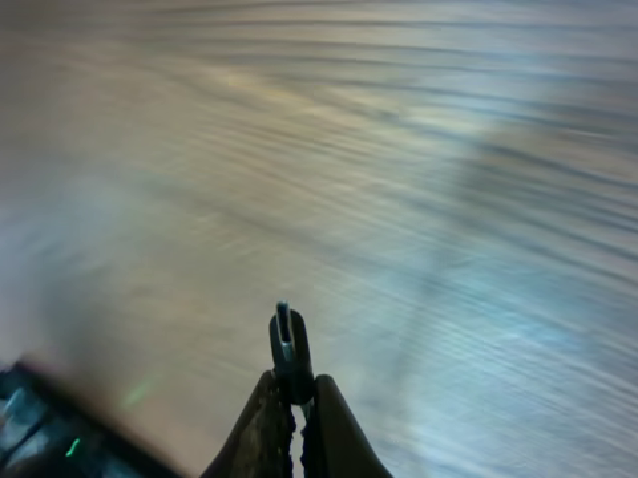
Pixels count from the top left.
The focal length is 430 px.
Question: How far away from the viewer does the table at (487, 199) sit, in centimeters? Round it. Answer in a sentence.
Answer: The estimated depth of the table at (487, 199) from the camera is 17 cm.

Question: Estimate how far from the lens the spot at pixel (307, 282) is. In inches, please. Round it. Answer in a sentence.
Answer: The spot at pixel (307, 282) lies at roughly 9 in from the camera.

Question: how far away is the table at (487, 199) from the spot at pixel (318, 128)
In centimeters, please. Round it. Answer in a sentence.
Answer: A straight line from the spot at pixel (318, 128) to the table at (487, 199) would be 8 cm long.

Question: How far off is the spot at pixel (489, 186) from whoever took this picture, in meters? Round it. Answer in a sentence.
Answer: The z-distance from the camera to the spot at pixel (489, 186) is 0.16 m.

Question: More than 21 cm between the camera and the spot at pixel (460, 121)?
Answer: No

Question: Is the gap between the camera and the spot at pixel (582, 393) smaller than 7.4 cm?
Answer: No

